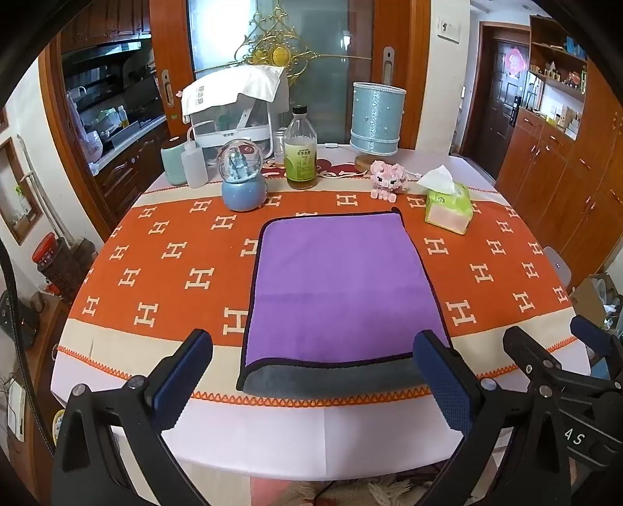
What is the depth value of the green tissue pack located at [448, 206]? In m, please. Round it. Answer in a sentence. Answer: Relative to the camera, the green tissue pack located at [448, 206] sits at a depth of 0.42 meters.
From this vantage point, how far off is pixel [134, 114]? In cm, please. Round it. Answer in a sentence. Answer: Pixel [134, 114] appears at a camera distance of 130 centimeters.
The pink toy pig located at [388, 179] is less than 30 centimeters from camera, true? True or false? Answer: False.
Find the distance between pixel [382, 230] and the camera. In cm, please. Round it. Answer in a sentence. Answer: The z-distance from the camera to pixel [382, 230] is 44 centimeters.
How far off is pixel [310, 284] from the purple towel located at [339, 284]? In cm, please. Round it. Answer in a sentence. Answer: The 3D distance between the purple towel located at [339, 284] and pixel [310, 284] comes to 4 centimeters.
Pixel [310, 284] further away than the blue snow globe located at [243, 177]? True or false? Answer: False.
